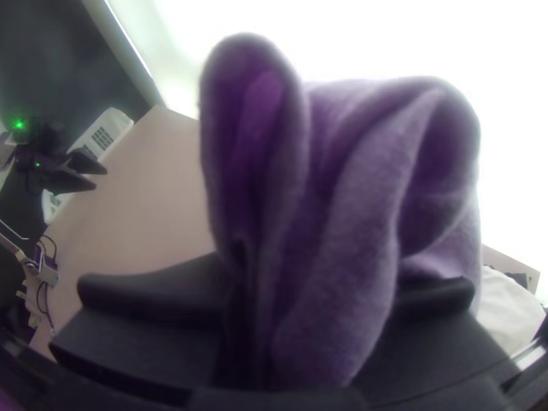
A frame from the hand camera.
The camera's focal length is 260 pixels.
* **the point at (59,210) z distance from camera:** 74.8 cm.
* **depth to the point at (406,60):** 30.8 cm.
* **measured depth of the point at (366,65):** 36.7 cm.
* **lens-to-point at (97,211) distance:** 65.5 cm.
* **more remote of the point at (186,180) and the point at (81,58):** The point at (81,58).
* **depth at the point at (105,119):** 105.3 cm.
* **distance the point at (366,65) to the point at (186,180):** 45.9 cm.
